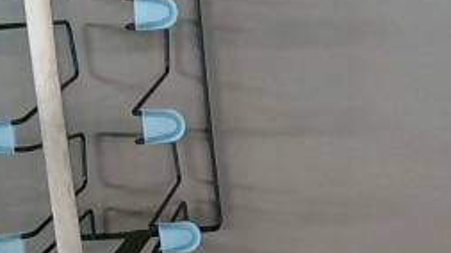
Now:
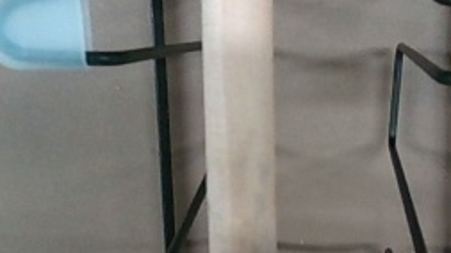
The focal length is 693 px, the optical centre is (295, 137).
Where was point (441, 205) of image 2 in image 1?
[198, 105]
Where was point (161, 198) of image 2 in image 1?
hidden
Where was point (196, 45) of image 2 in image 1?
[57, 23]
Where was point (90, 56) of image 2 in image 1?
out of view
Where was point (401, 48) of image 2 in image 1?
hidden
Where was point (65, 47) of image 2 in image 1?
out of view
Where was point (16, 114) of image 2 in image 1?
out of view
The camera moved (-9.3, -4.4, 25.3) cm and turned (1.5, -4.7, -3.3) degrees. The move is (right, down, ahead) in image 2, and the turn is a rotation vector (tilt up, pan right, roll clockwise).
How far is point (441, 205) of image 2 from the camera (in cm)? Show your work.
Same point in image 1: (198, 105)
Lens distortion: small
With the camera's turn undone = (198, 105) rotated by (-1.5, 4.7, 3.3) degrees = (257, 119)
Parallax in x = 257 − 441 = -184 px
Pixels from centre = 257 − 295 = -38 px
Depth = (focal length × move right − pixels from centre × move ahead) / parallax = (693 × (-9.3) − (-38) × 25.3) / (-184) = (-6444.9 − (-961.4)) / (-184) = -5483.5 / (-184) = 29.8 cm
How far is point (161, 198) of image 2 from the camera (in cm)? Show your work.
Same point in image 1: hidden, so can't triangulate
Depth by eye ≈ 31.4 cm
